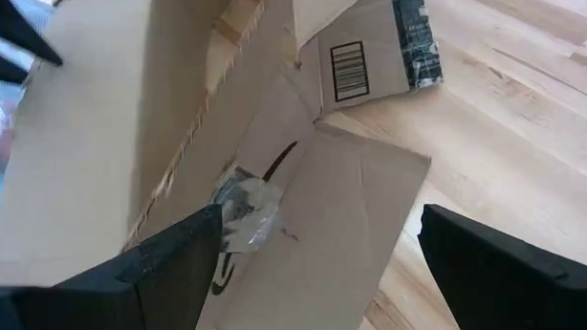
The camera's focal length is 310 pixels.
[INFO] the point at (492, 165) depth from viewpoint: 0.29 m
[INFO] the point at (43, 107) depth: 0.29 m
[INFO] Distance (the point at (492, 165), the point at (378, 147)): 0.11 m
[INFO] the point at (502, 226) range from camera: 0.27 m
